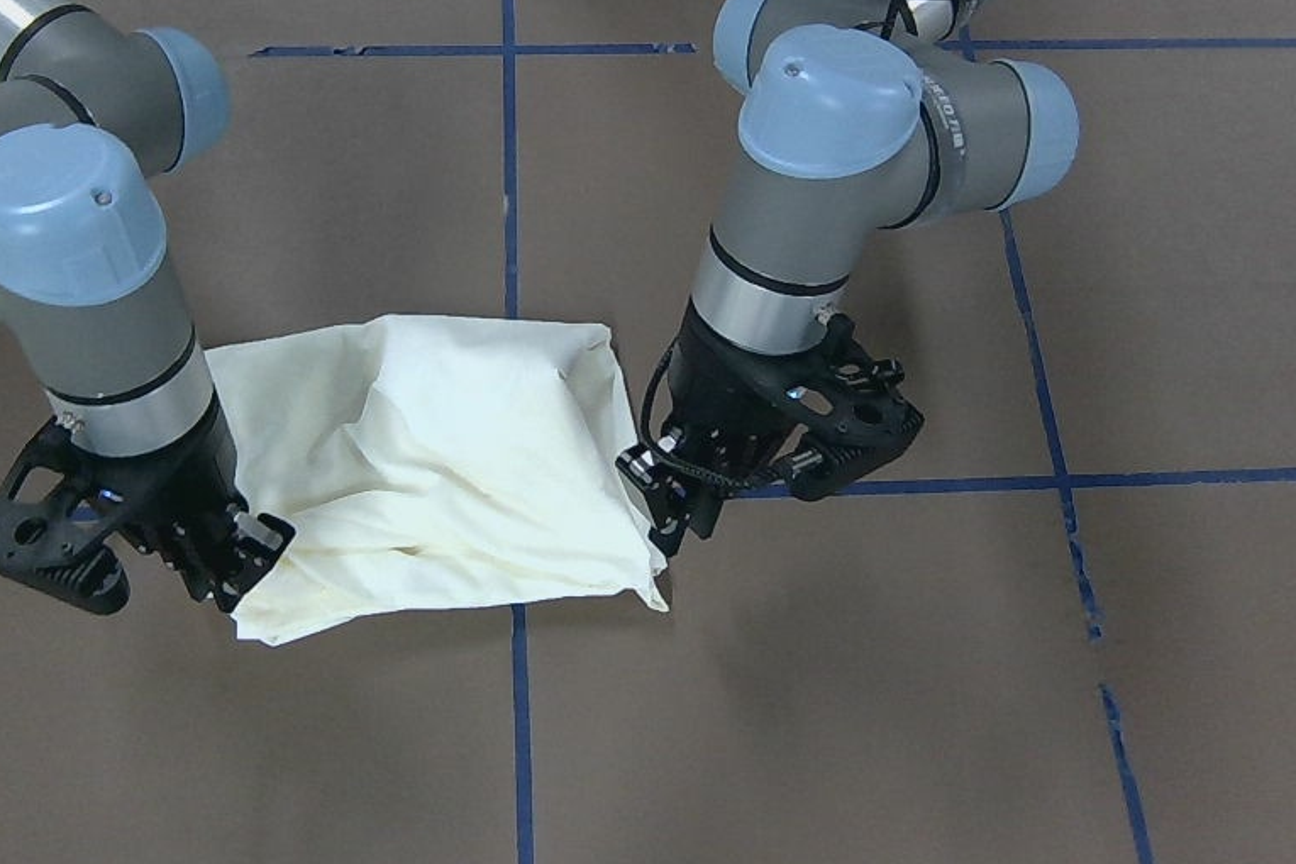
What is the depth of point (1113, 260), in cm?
94.0
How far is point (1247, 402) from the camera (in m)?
0.891
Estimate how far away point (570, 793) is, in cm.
75.4
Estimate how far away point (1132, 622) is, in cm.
81.8
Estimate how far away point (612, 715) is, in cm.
77.4
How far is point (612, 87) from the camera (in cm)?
98.7
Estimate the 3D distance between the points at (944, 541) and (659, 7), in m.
0.514
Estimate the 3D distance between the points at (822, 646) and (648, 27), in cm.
54.0
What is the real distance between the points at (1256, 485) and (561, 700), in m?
0.536
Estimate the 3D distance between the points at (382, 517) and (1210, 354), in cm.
64.9
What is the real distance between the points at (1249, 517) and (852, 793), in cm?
36.2
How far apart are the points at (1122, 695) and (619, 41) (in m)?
0.643
